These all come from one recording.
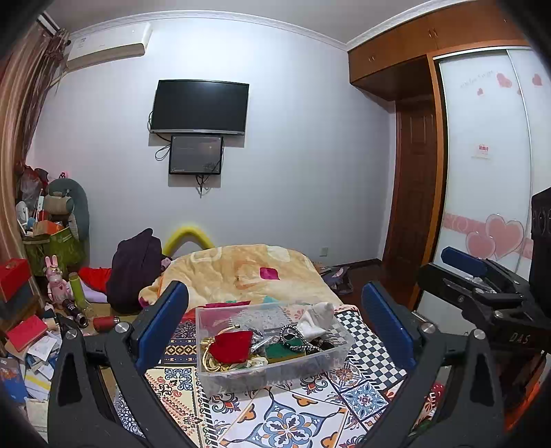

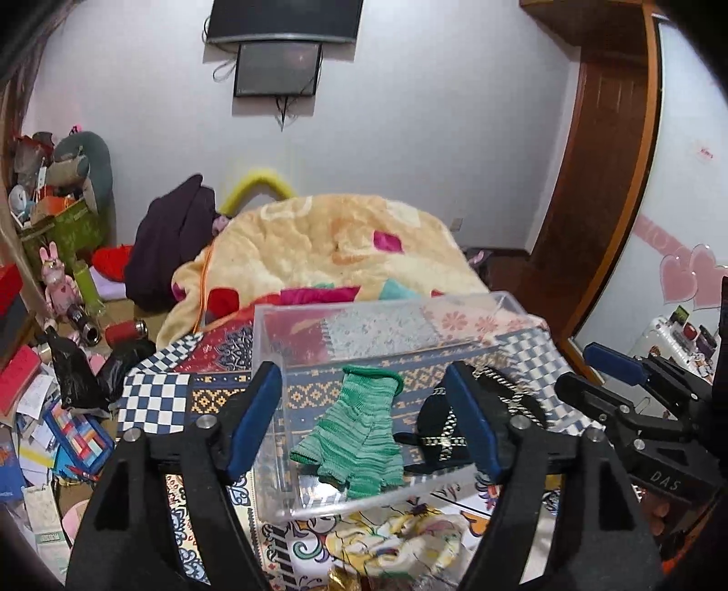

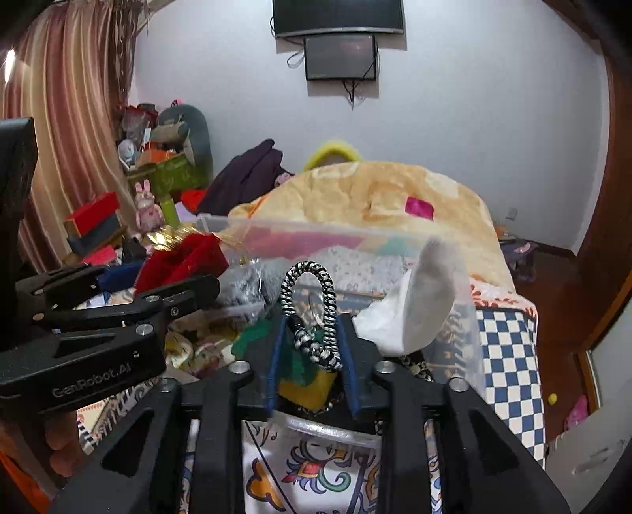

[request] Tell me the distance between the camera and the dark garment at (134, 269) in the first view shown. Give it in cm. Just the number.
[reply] 75.8
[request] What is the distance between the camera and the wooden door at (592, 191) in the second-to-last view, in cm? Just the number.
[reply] 145.4
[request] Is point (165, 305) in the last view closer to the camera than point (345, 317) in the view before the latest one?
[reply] Yes
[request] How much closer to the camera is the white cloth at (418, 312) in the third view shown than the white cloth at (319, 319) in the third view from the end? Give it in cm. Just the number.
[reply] 24.1
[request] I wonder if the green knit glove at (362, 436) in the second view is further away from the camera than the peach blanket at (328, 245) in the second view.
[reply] No
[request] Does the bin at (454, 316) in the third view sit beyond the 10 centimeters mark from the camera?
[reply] Yes
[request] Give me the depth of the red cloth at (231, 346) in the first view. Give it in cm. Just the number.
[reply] 28.2
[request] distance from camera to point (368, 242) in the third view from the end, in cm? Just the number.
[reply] 235.8
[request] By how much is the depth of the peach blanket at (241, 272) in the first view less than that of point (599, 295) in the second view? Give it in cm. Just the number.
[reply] 16.3
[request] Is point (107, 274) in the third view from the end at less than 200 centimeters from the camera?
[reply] Yes
